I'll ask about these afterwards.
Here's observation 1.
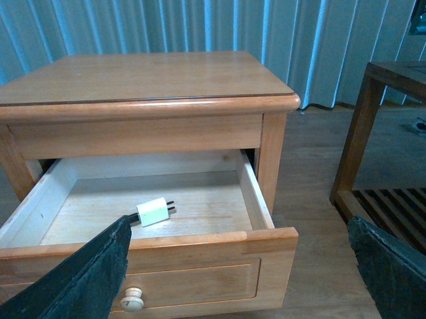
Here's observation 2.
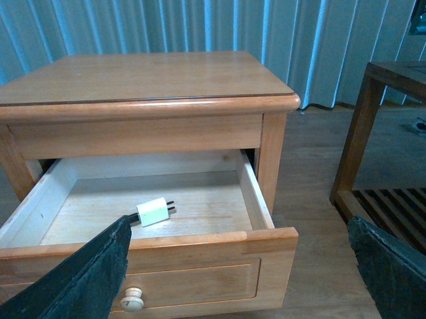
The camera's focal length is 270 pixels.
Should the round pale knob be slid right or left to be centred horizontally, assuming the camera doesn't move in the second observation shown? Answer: right
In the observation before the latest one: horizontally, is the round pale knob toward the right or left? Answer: left
